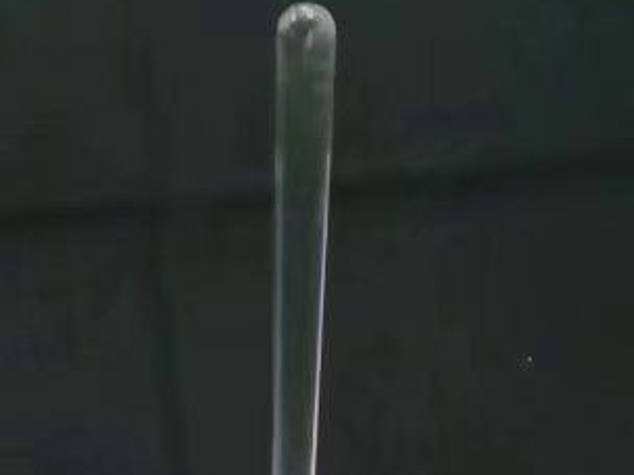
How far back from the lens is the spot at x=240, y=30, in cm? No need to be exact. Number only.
61
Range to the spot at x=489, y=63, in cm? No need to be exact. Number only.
59
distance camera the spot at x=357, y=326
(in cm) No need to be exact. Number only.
47
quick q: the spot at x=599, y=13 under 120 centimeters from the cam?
yes
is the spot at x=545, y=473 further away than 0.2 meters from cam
yes
